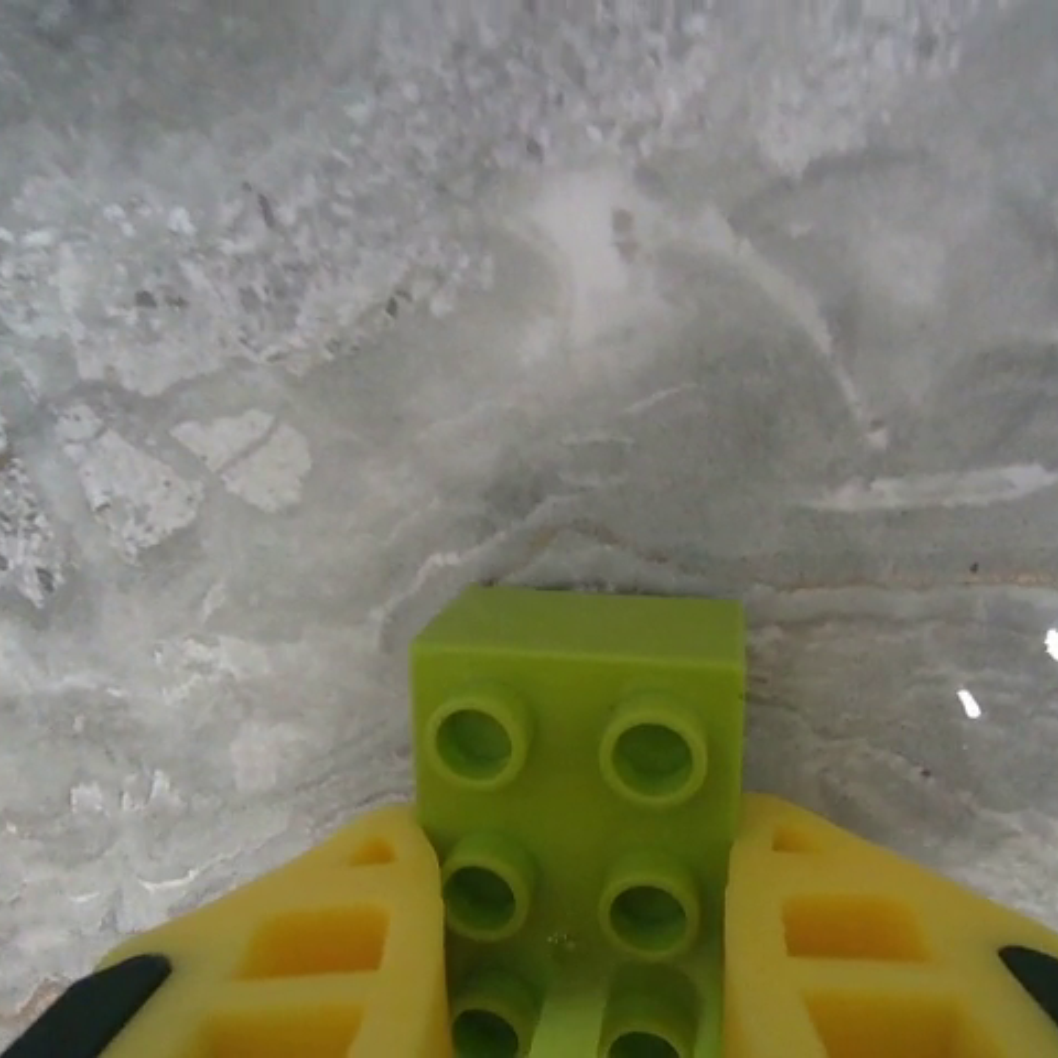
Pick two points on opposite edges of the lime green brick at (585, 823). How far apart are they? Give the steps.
Physical size ≈ 3.0 cm
Opposite edges: (422, 823), (735, 823)
Size in the image = 735 − 422 = 313 px
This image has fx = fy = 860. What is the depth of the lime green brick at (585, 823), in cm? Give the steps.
Depth = focal length × physical size ÷ size in the image = 860 × 3.0 ÷ 313 = 8.2 cm
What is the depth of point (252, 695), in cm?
10.8
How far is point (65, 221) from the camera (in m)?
0.100
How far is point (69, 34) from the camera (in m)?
0.095
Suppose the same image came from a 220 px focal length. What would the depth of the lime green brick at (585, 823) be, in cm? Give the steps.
Depth = focal length × physical size ÷ size in the image = 220 × 3.0 ÷ 313 = 2.1 cm
